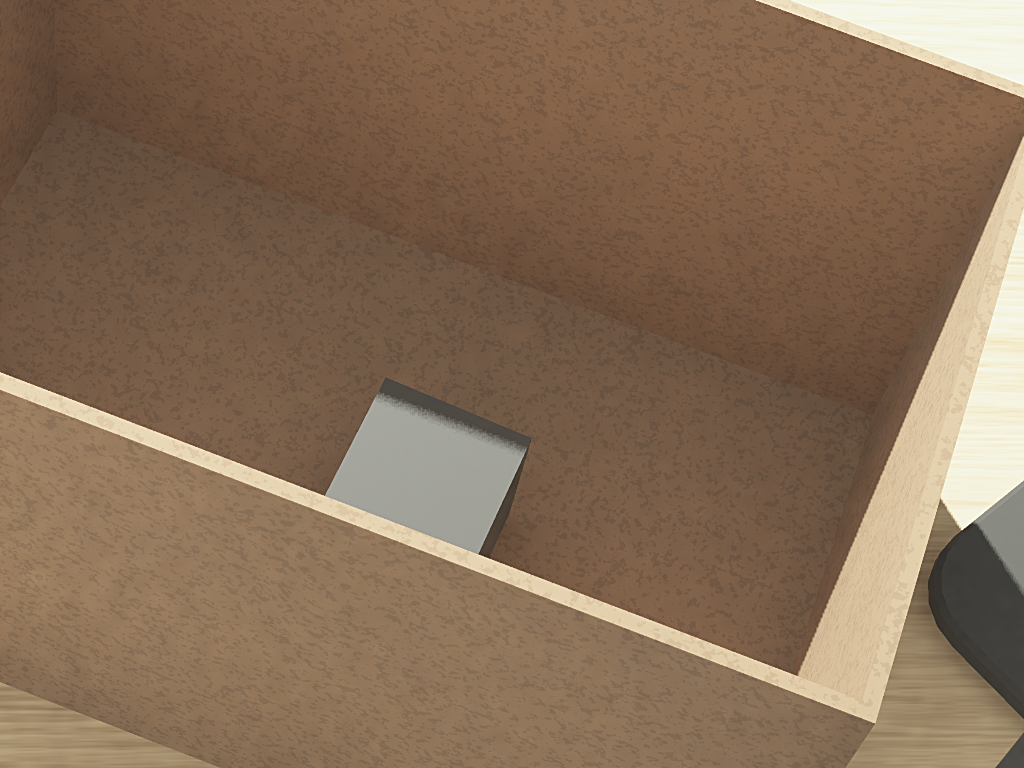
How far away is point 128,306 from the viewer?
0.78 meters

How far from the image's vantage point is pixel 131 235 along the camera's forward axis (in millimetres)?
793

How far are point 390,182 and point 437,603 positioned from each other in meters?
0.24

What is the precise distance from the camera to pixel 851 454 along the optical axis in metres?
0.79

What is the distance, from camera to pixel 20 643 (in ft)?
2.23

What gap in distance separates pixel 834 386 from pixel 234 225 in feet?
0.67

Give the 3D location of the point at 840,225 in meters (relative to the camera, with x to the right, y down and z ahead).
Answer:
(0.099, -0.048, 0.726)

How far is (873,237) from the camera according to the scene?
2.378 ft

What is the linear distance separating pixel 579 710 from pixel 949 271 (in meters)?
0.21

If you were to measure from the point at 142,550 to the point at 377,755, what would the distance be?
97mm

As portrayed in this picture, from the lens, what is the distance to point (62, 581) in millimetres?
638

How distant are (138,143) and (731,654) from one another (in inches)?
13.49

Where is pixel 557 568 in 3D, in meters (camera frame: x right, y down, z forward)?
(0.014, 0.057, 0.751)

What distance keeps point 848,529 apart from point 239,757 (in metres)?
0.20

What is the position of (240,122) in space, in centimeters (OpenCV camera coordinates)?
(-8.8, -8.5, 78.5)

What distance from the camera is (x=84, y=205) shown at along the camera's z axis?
0.80 metres

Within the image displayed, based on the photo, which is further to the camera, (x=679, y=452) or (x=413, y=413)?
(x=679, y=452)

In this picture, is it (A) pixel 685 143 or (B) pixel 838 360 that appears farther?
(B) pixel 838 360

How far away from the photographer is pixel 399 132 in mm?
761

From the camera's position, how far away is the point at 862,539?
68.5 cm
